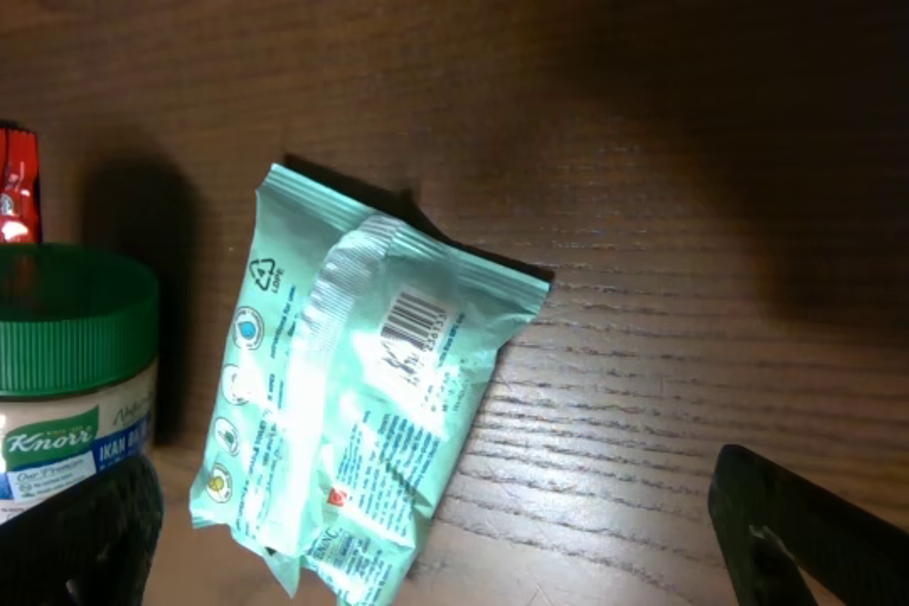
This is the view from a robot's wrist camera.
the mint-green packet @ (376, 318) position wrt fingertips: Left 1.3 cm, then up 0.8 cm, then forward 5.6 cm.
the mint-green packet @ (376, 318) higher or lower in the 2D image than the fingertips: Higher.
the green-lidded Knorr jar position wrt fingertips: Left 10.7 cm, then up 0.6 cm, then forward 5.9 cm.
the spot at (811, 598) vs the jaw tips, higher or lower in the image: Lower.
